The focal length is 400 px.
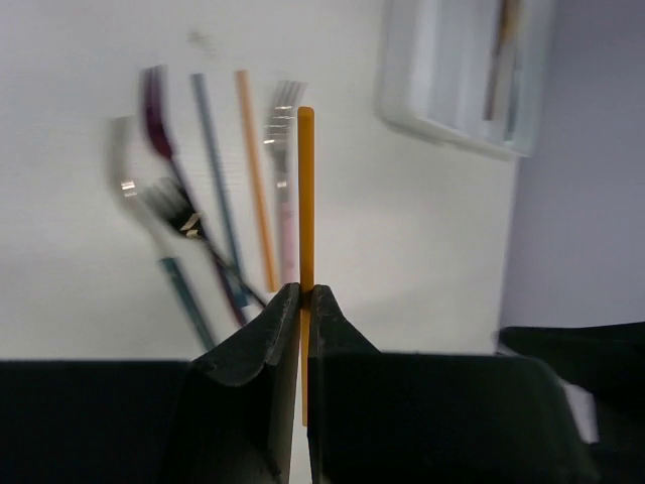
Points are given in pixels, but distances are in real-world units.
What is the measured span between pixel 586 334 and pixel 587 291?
57.5 centimetres

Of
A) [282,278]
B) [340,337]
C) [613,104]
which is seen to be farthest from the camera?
[613,104]

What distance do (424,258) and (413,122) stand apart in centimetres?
18.9

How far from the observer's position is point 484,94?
1.847 feet

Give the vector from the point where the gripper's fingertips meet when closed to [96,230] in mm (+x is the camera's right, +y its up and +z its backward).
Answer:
(-138, 28, -103)

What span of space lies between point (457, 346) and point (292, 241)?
0.411 metres

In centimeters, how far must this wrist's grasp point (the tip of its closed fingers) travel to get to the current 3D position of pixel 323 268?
25.1

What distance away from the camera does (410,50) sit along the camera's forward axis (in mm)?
394

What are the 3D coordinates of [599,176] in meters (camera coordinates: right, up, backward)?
(0.471, 0.120, -0.653)

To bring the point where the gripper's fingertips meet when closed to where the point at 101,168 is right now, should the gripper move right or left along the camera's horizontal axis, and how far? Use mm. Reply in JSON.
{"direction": "left", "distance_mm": 133}

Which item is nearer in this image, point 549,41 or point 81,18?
point 81,18

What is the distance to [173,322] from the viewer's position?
0.299 metres

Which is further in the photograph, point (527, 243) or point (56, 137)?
point (527, 243)

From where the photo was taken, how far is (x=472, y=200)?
602 millimetres

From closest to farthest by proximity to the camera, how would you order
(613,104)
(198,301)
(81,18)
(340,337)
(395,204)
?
(340,337) < (81,18) < (198,301) < (395,204) < (613,104)

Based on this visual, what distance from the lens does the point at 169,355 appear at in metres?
0.301

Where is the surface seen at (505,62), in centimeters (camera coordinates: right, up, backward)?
(27.8, 27.6, -57.8)

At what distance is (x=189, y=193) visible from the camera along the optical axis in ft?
0.957

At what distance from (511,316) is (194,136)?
715 mm

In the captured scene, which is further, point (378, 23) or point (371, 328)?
point (371, 328)

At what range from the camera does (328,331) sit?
0.316 ft

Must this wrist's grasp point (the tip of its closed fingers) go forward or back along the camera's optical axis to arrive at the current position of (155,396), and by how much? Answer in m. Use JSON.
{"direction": "back", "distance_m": 0.113}

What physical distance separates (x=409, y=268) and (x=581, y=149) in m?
0.415

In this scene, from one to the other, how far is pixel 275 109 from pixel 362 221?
158 millimetres

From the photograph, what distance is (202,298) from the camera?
312mm

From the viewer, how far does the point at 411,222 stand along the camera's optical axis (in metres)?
0.497

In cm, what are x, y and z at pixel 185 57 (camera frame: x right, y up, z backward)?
(-9.3, 13.3, -27.3)
